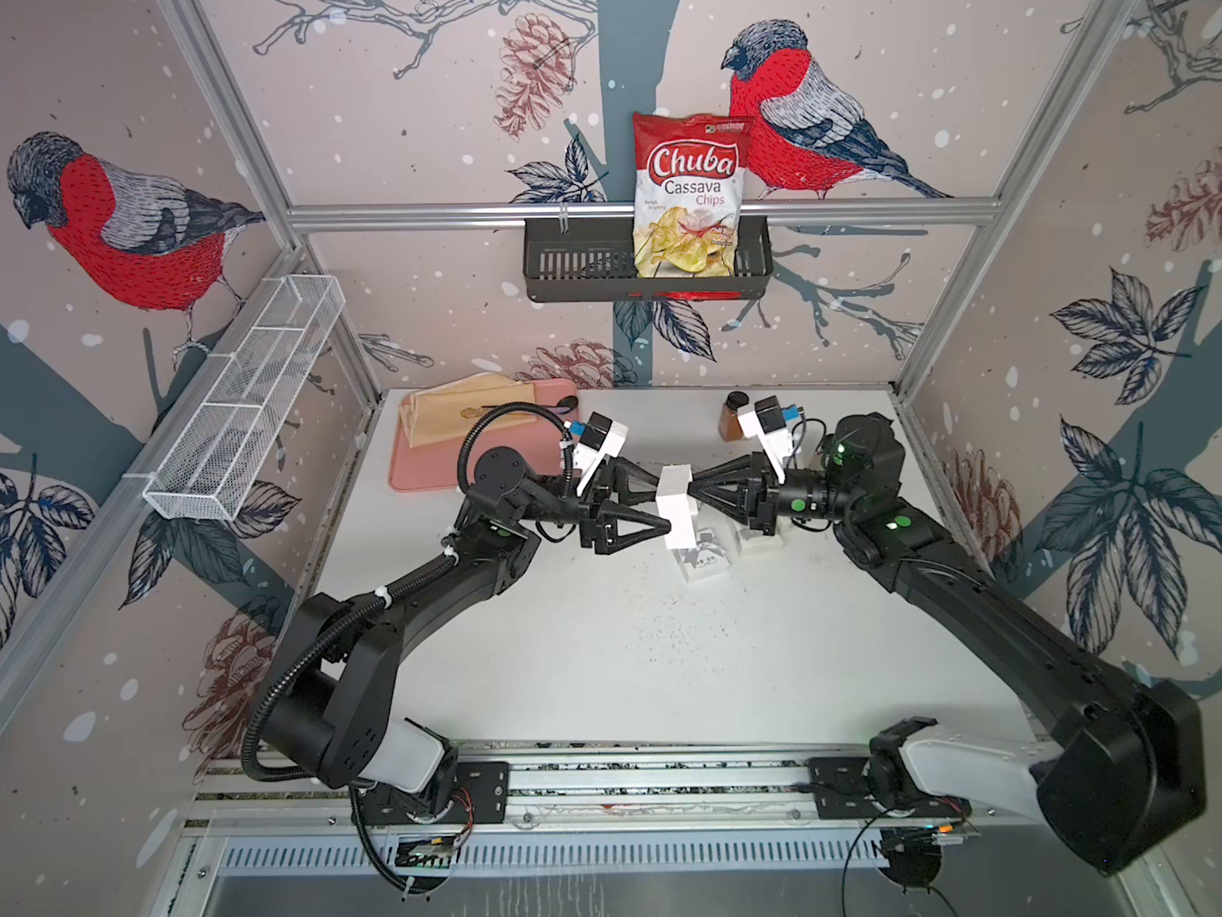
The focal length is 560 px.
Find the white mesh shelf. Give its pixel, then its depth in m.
(198, 476), 0.704 m
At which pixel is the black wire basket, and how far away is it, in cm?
(562, 264), 107.7 cm
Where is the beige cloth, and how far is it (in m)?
(449, 409), 1.195 m
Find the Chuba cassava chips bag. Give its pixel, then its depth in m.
(689, 174), 0.843 m
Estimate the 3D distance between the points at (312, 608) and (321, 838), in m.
0.465
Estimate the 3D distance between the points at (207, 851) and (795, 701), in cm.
80.8
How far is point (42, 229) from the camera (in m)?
0.564
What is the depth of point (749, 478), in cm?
62.7
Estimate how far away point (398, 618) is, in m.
0.479
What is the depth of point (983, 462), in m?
1.015
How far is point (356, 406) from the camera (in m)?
1.243
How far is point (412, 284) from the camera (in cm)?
107.4
